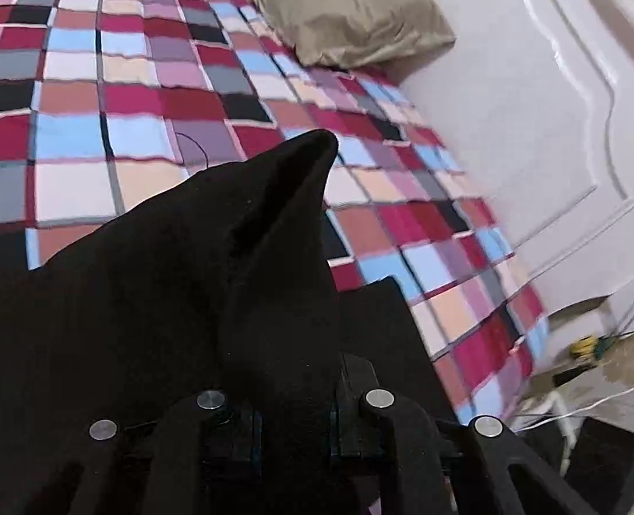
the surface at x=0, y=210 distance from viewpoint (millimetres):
174
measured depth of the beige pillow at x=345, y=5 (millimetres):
548
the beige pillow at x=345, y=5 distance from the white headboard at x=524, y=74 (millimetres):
377
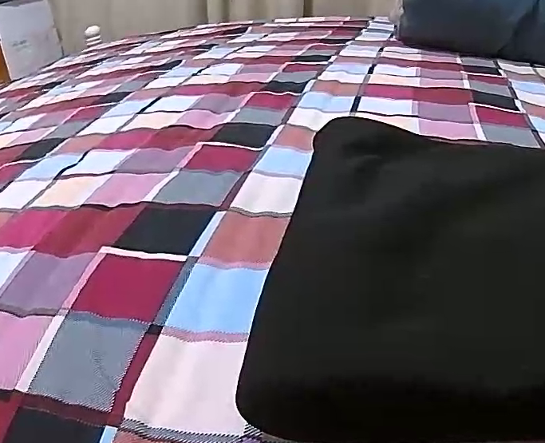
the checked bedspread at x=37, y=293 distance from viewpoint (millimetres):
304
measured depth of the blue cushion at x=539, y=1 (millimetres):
731
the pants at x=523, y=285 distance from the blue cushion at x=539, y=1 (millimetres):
777
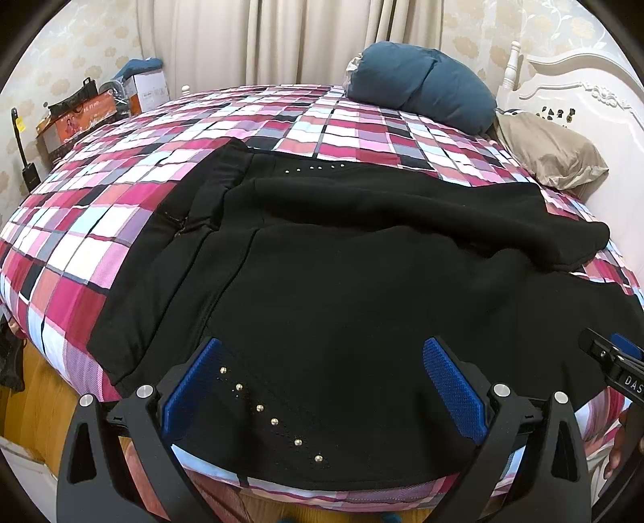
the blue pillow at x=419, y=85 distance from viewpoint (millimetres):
601
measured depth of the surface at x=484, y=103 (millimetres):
573
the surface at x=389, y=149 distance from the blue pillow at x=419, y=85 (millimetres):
454
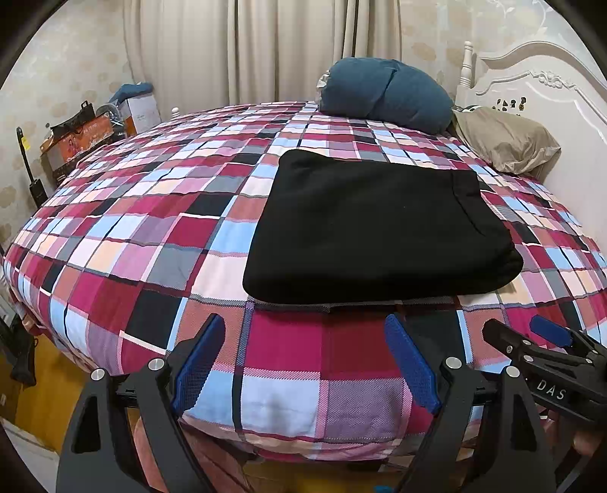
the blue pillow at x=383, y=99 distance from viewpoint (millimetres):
695
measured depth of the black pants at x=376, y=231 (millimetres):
209
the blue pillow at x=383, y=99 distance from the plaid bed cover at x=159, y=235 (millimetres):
855
